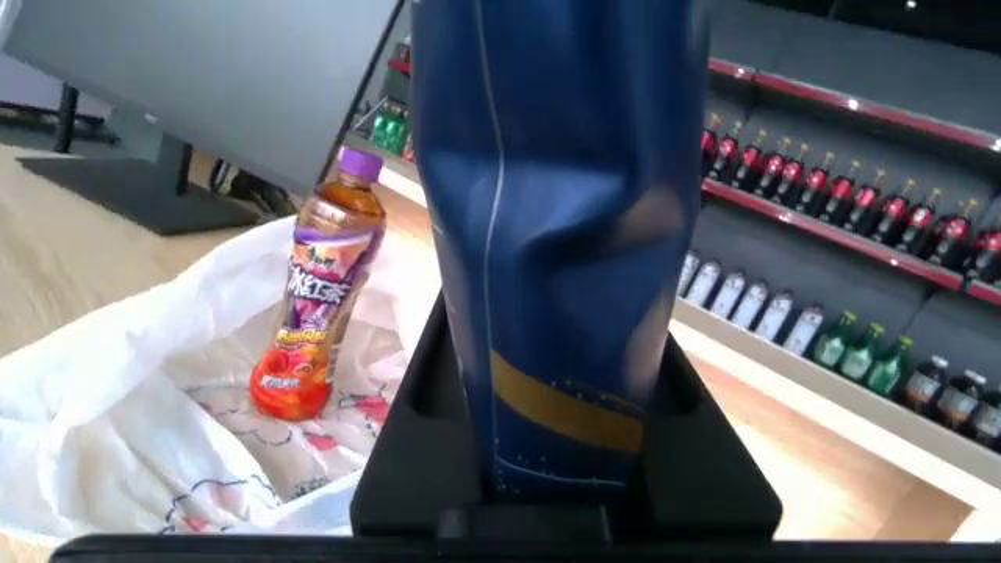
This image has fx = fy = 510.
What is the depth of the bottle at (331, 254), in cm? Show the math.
Real size ~ 21.6 cm
Opposite edges: (277, 418), (365, 152)
Size in the image = sqrt((365 - 277)**2 + (418 - 152)**2) = 280 px
Distance from the camera = focal length * real size / size in the image = 510 * 21.6 / 280 = 39.3 cm
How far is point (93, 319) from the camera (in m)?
0.341
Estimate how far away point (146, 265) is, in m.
0.556
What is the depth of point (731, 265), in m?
1.683
